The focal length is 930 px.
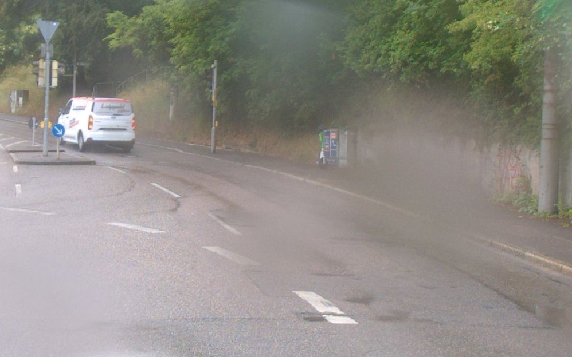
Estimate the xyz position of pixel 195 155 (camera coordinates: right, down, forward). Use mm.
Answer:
(-3342, -820, 34053)

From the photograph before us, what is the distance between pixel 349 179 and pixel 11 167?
9.72 meters

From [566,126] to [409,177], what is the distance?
6891mm

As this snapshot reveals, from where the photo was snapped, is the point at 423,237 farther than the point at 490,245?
Yes

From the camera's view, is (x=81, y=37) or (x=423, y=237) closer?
(x=423, y=237)

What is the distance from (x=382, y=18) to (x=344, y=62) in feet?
17.3

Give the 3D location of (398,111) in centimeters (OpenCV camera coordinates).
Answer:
(290, -167, 2418)

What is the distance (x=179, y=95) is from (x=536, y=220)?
1247 inches

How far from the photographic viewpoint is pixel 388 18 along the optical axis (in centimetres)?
2150

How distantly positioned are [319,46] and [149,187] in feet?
24.7

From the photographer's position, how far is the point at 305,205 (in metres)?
18.4

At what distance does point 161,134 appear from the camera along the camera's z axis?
4213 cm

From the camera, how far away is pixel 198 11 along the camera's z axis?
118 feet

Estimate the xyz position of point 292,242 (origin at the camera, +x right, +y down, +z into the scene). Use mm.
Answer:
(79, 845, 12794)

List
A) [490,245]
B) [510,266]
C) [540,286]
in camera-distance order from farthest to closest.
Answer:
[490,245] > [510,266] > [540,286]

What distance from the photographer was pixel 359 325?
7684 millimetres

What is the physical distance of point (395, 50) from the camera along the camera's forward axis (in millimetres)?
21291

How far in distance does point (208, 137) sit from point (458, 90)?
62.9ft

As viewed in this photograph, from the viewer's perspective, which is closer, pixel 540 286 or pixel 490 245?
pixel 540 286

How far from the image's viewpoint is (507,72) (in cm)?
1872

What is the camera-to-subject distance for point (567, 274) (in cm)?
1097

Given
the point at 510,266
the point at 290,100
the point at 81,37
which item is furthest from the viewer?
the point at 81,37

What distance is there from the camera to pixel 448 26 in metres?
20.5
